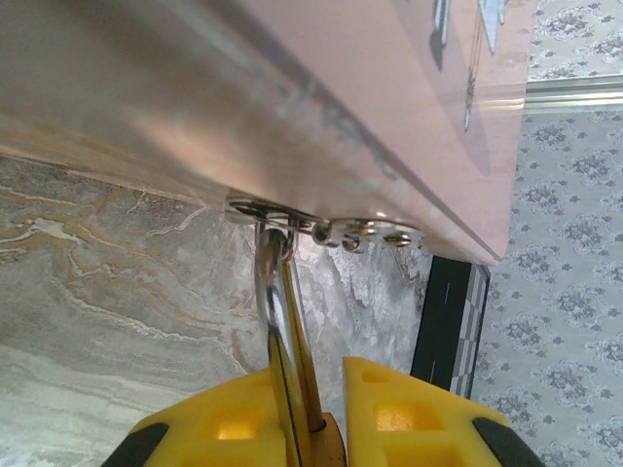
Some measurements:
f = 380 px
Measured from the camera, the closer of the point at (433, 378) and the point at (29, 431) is the point at (29, 431).
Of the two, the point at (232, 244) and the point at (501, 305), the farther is the point at (501, 305).
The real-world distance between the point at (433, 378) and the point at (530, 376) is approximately 30 centimeters.
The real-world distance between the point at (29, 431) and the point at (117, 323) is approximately 3 centimeters.
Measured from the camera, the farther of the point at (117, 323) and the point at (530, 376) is the point at (530, 376).
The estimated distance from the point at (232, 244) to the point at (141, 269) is 4 centimeters.
